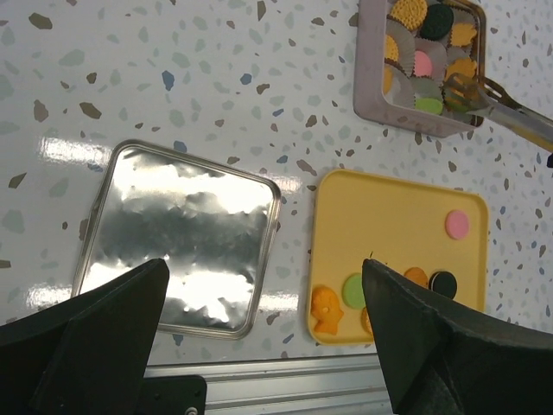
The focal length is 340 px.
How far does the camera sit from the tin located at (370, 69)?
42.1 centimeters.
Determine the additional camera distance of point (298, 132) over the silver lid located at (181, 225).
5.8 centimeters.
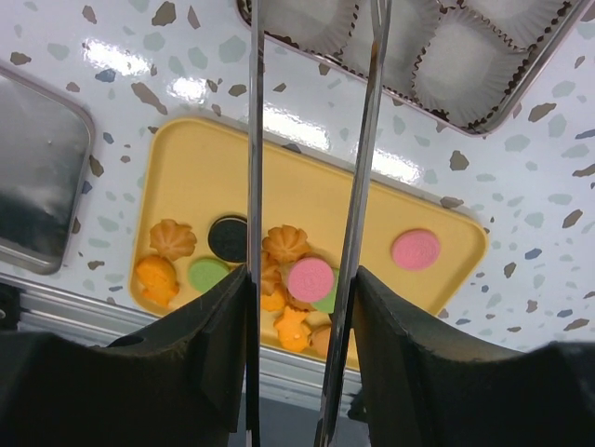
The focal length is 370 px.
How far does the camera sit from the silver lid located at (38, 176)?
31.4 centimeters.
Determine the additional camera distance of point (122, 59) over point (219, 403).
17.6 centimeters.
